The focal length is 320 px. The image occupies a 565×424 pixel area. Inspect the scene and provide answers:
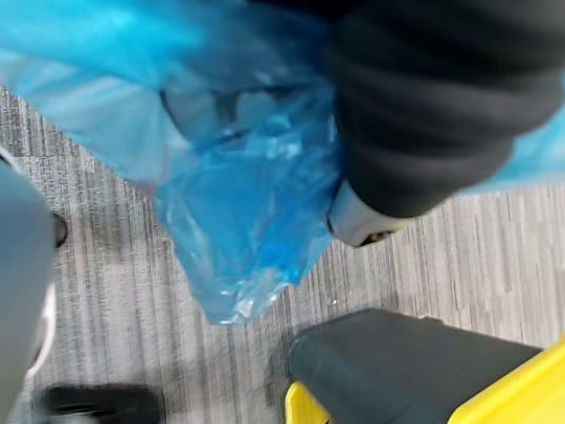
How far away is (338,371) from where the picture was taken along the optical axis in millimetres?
502

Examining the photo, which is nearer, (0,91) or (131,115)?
(131,115)

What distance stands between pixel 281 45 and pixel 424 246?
2.787 ft

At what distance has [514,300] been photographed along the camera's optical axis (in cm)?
97.7

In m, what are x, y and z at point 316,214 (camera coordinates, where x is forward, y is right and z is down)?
(0.089, 0.010, 0.000)

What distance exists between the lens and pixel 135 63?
0.07 metres

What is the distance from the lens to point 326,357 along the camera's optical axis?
1.797 ft

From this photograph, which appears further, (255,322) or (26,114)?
(255,322)

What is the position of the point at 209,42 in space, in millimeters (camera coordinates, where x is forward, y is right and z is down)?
(62, -14, -33)

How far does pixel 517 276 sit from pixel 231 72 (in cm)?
123.5

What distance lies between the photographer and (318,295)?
672 mm

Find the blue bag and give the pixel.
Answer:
[242, 208]

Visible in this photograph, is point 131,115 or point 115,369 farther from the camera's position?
point 115,369

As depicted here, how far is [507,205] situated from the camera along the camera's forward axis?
985 millimetres

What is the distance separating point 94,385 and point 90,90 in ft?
1.97

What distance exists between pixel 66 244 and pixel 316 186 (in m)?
0.55

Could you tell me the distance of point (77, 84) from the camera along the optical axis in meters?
0.07

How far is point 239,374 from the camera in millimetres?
607
